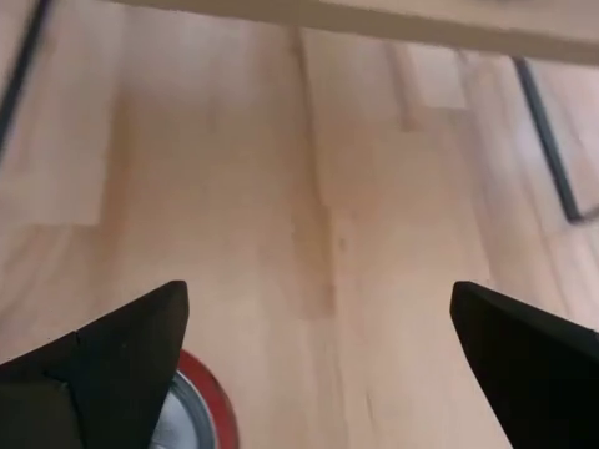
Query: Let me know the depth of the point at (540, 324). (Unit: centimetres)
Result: Estimated at 8 cm.
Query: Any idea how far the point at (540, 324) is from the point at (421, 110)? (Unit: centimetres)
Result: Straight line: 27 cm.
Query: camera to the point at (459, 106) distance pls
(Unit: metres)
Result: I'd estimate 0.33 m.
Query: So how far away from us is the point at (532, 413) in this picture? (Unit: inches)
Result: About 3 in.
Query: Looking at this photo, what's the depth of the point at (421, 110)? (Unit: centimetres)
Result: 32 cm or so.
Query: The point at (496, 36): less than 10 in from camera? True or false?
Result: True.
